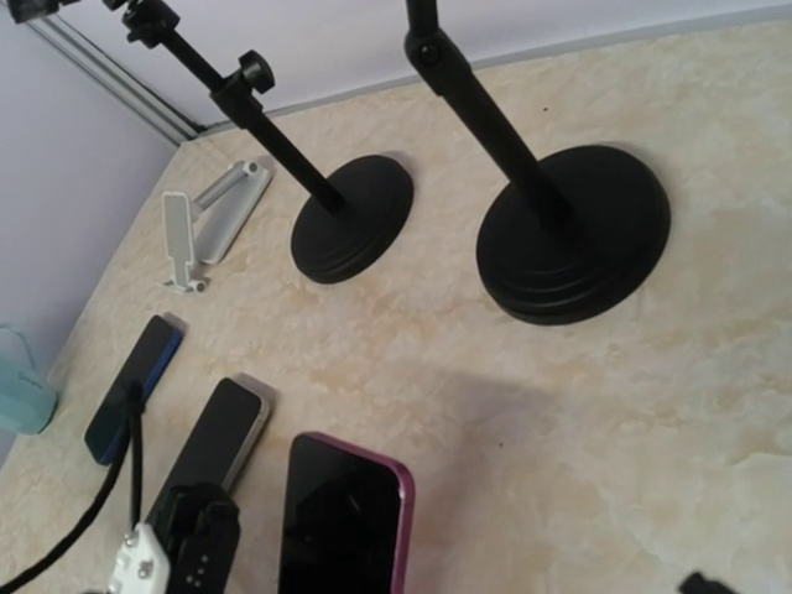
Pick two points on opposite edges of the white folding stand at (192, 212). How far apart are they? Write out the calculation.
True size ≈ 8.3 cm
Edges: (163, 195), (234, 238)
Size in pixels = √((234 − 163)² + (238 − 195)²) = 83 px
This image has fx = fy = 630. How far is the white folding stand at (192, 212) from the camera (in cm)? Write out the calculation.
Depth = focal length × true size ÷ size in pixels = 630 × 8.3 ÷ 83 = 63.0 cm
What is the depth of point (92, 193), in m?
0.827
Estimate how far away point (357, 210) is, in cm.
46.4
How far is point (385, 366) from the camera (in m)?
0.387
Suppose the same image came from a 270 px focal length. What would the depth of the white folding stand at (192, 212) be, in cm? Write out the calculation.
Depth = focal length × true size ÷ size in pixels = 270 × 8.3 ÷ 83 = 27.0 cm
